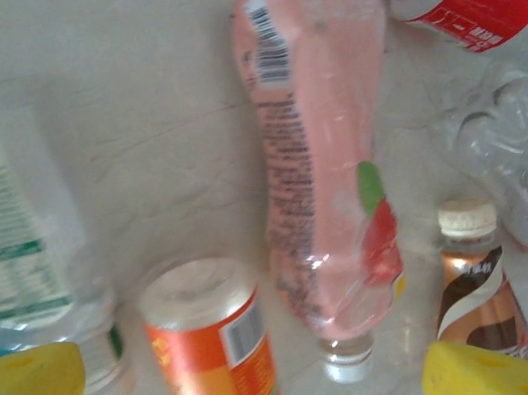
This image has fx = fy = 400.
To aim the arm at the pink bottle at (x=326, y=163), jog it three centimetres to the right and two centimetres up.
The along-axis distance from the fingertips to the pink bottle at (x=326, y=163) works out to nine centimetres.
The orange-labelled bottle at (x=216, y=357) lies to the gripper's left.
The orange-labelled bottle at (x=216, y=357) sits seventeen centimetres from the camera.
